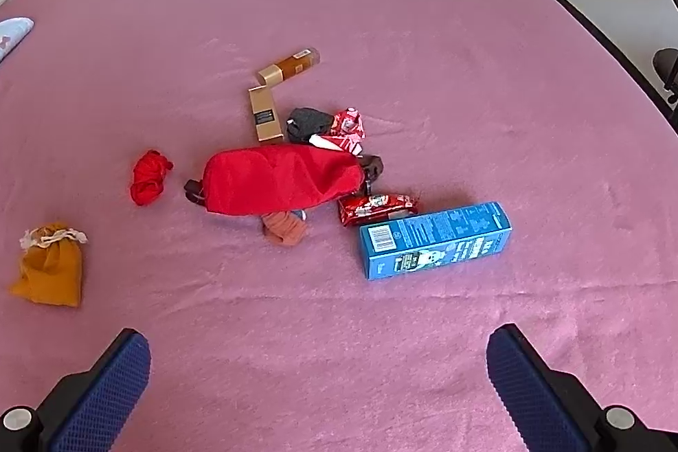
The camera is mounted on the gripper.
### Hit the blue box @ 470,232 from its right side, as seen in the image: would it move toward the picture's middle? Return JSON.
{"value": "yes"}

### Does a rightward nudge carry the blue box @ 470,232 away from the centre or toward the centre of the image? Return JSON.
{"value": "away from the centre"}

